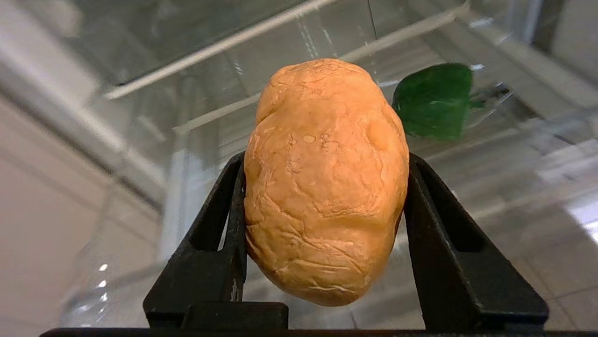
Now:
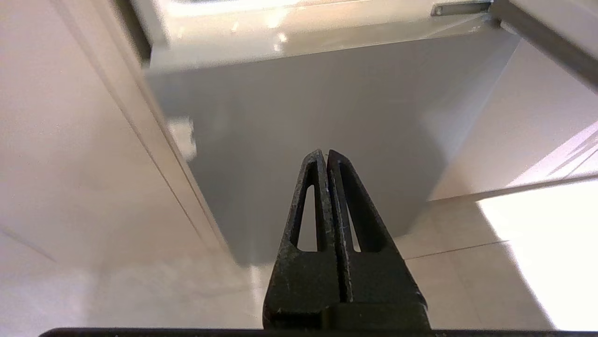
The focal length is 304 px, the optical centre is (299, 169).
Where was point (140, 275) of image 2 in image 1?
out of view
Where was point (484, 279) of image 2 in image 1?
out of view
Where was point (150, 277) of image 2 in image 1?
out of view
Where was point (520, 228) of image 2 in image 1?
out of view
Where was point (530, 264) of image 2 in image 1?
out of view
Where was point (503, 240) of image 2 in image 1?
out of view
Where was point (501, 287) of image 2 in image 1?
out of view
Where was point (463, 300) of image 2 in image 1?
out of view
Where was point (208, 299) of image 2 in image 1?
out of view
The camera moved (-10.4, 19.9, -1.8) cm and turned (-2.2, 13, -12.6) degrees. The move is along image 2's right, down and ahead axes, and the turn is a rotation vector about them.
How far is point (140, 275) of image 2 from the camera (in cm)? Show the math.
In image 1: out of view, so can't triangulate
Depth ≈ 107.3 cm
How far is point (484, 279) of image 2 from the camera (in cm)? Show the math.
In image 1: out of view, so can't triangulate
Depth ≈ 105.0 cm
